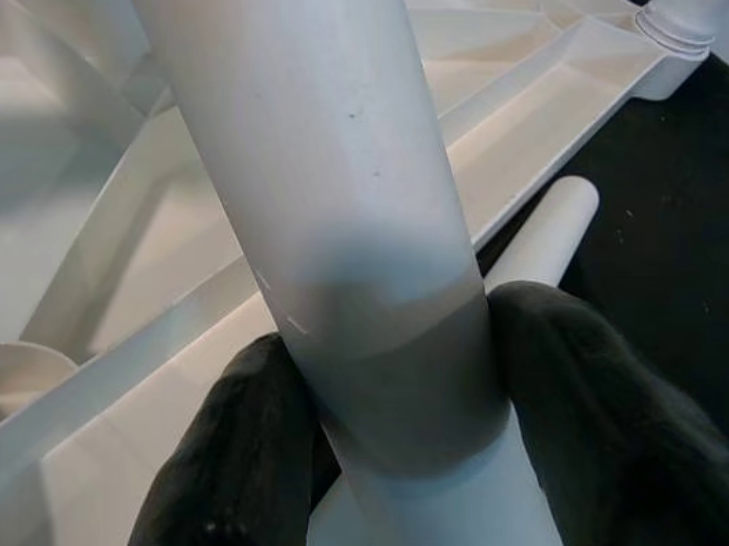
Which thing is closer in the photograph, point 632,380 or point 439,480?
point 632,380

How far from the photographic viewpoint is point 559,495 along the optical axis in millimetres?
72

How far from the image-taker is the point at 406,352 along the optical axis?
0.080 meters

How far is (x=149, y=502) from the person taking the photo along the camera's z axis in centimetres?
6.3

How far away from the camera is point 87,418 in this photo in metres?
0.141

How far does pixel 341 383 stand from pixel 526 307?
0.029 meters

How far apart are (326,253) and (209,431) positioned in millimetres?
27

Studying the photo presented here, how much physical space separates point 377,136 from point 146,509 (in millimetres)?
53

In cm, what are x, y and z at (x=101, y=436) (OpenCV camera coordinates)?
(-6.7, 4.2, 14.0)

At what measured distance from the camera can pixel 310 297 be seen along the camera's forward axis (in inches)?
3.04

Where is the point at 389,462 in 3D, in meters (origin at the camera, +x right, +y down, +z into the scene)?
(0.004, 0.031, 0.091)

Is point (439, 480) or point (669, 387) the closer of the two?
point (669, 387)

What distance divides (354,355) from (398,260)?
1.5 centimetres

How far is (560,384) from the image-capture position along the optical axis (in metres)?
0.069

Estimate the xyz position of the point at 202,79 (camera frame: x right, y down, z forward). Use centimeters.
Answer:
(-2.0, -2.5, 6.9)

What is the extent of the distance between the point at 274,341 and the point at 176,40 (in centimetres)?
4.6

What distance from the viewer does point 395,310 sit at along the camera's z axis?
0.254 feet

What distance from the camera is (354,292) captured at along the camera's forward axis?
7.6cm

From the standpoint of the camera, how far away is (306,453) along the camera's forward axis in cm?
8.5

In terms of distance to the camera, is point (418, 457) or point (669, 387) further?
point (418, 457)

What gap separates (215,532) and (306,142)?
4.7cm
